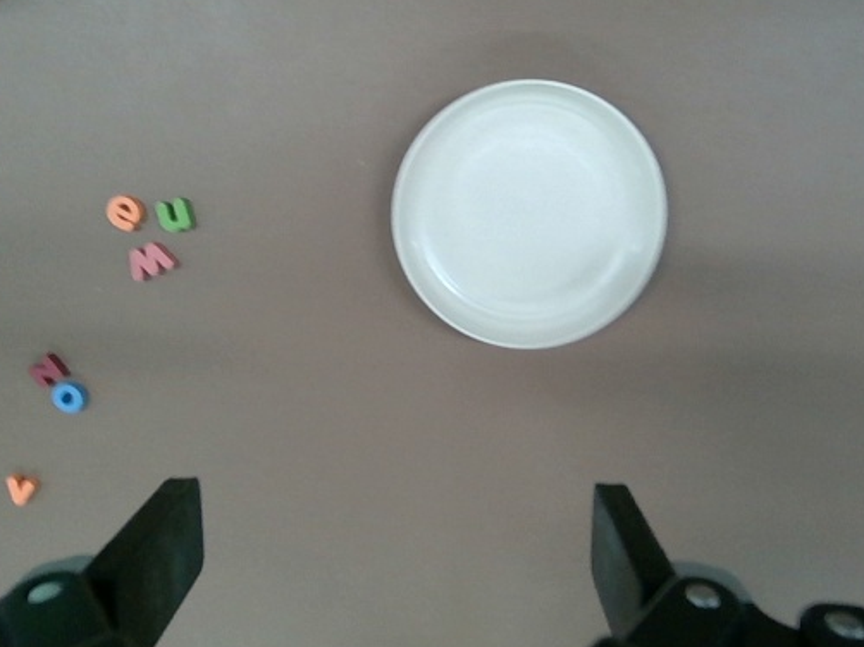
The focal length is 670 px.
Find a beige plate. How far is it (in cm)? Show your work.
Pixel: (529, 212)
Edge pixels: (391, 214), (666, 214)
Size in pixels = 666 - 391 = 275 px
Actual size: about 20.1 cm
Distance = focal length * actual size / size in pixels = 670 * 20.1 / 275 = 49.0 cm
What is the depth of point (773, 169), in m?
0.499
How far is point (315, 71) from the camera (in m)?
0.497
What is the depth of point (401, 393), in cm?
54.6
